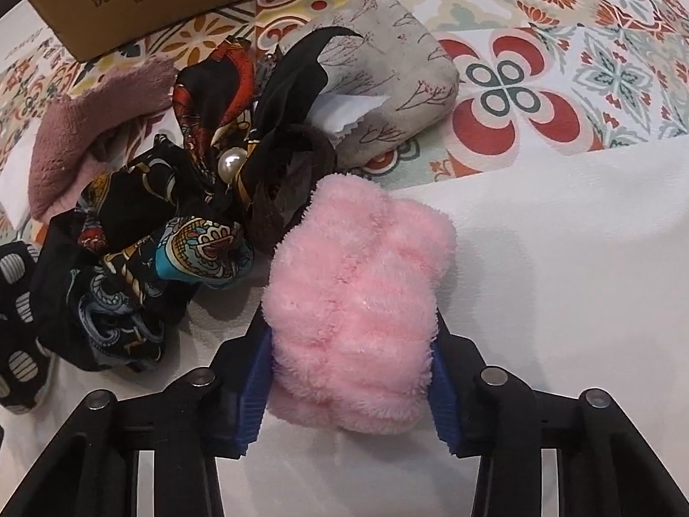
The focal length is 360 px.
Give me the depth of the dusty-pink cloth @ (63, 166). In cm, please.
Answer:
16 centimeters
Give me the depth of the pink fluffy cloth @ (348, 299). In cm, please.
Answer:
10 centimeters
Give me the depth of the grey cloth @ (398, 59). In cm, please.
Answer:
16 centimeters
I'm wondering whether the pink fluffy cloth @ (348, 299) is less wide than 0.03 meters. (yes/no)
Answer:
no
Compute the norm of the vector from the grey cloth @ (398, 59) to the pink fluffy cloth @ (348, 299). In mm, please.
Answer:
119 millimeters
